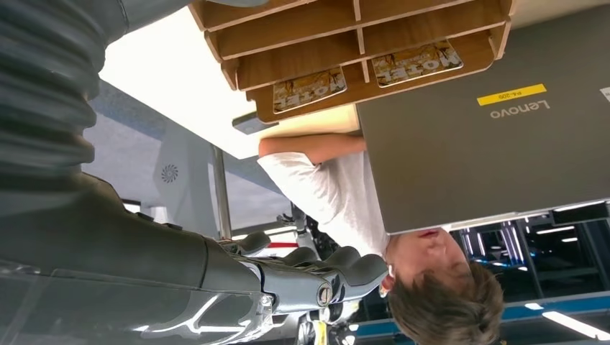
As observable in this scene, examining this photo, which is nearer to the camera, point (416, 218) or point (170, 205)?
point (416, 218)

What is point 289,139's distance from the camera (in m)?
0.647

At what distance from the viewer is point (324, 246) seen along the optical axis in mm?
2019

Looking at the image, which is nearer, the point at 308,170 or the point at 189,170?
the point at 308,170

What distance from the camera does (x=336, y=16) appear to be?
0.207m

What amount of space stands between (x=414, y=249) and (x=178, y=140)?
1286 millimetres

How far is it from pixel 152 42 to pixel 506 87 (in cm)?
41.1

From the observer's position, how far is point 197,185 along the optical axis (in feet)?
4.902

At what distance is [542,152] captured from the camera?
323 millimetres

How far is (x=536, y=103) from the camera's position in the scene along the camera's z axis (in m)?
0.349

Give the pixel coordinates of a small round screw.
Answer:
(326, 293)

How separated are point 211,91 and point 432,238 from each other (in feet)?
1.541

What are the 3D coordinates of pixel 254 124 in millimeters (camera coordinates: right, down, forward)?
(-87, -91, 545)

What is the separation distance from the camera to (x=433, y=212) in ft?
1.070

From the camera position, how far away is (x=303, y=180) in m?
0.622

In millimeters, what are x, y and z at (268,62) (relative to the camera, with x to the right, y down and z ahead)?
(-27, -88, 239)

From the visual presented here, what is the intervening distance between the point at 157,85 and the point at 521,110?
17.71 inches

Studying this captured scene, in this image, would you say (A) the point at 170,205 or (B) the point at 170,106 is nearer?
(B) the point at 170,106
